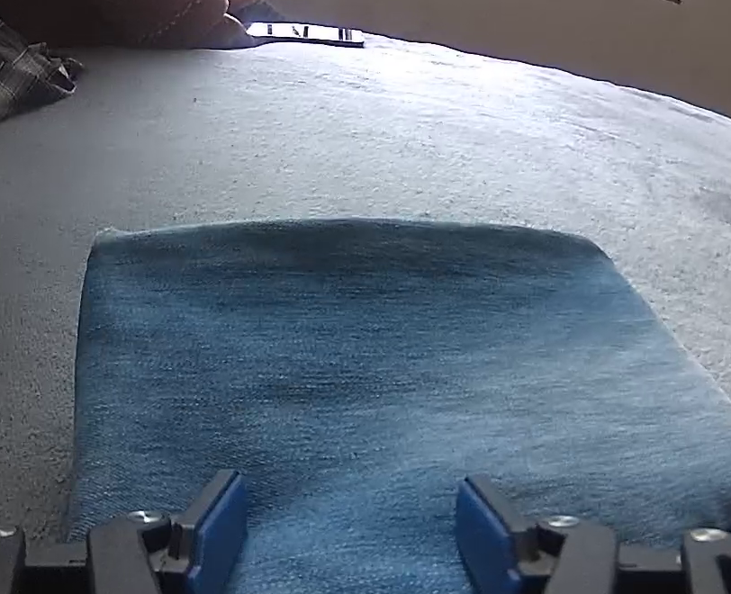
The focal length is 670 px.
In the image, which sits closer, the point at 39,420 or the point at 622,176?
the point at 39,420

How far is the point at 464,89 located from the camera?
63.2cm

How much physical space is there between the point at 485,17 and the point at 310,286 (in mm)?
1296

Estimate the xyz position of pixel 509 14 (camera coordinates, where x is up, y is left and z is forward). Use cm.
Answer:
(60.5, -30.6, 132.7)

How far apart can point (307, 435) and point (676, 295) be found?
10.51 inches

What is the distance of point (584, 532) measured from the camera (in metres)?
0.097

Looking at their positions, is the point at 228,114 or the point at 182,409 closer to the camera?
the point at 182,409

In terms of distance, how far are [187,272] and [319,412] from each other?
67 millimetres

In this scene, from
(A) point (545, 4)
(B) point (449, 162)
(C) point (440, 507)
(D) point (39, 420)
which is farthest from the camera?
(A) point (545, 4)

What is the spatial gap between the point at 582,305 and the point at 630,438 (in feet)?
0.231

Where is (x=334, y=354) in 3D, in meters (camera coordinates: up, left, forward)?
(-0.017, 0.009, 0.197)

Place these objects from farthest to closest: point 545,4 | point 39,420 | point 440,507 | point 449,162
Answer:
point 545,4 → point 449,162 → point 39,420 → point 440,507

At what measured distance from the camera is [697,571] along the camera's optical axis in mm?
79

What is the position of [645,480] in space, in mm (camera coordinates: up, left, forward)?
(-49, -77, 167)

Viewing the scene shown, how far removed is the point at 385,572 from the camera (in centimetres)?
13.5

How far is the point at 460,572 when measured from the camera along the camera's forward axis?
0.444ft

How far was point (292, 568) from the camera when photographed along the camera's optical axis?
0.437ft

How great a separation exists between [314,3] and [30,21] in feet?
2.769

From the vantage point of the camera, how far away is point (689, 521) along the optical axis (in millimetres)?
155

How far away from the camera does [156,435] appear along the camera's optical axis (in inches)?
6.24

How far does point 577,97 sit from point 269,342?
0.614m

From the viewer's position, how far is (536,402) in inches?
7.59
